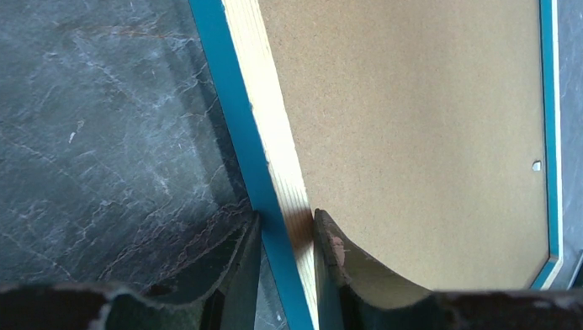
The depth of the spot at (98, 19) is 11 cm.
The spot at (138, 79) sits 12 cm from the camera.
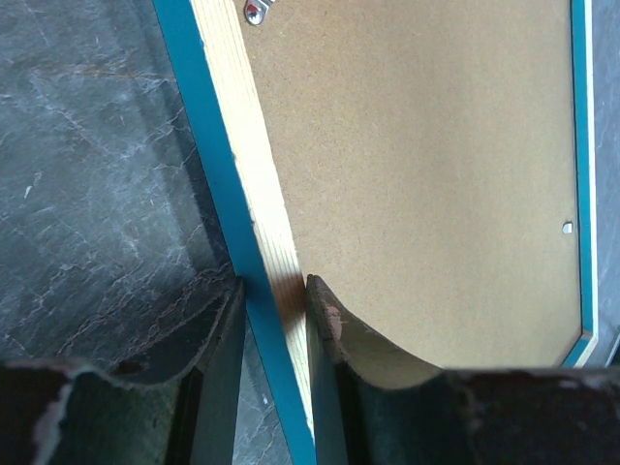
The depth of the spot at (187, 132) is 13 cm.
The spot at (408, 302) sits 21 cm from the camera.
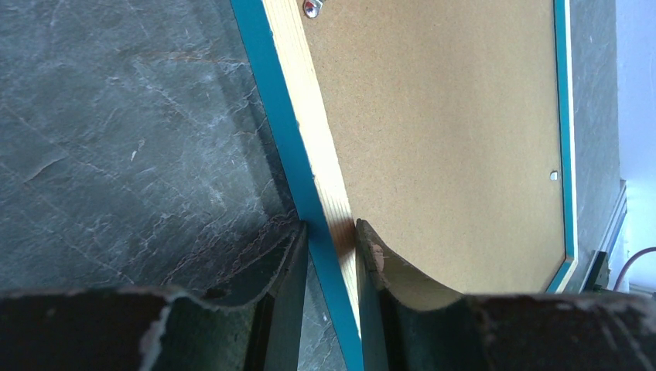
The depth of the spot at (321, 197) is 14 cm.
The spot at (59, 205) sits 10 cm from the camera.
